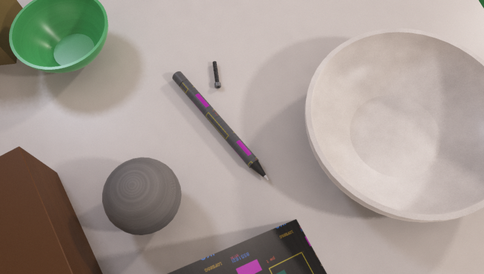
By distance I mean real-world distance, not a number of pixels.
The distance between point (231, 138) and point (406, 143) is 6.0 inches.
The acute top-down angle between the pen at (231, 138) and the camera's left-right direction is 51 deg.
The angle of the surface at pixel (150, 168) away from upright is 54 deg.
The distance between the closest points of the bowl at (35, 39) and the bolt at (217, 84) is 3.9 inches.
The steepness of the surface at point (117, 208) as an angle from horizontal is 38 deg.
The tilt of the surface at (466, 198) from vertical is 37 deg.
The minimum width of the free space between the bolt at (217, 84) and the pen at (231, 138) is 0.6 inches.
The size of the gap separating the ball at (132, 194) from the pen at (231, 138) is 2.2 inches.
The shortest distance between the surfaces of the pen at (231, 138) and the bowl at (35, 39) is 2.6 inches.
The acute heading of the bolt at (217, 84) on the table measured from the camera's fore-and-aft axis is 5 deg.
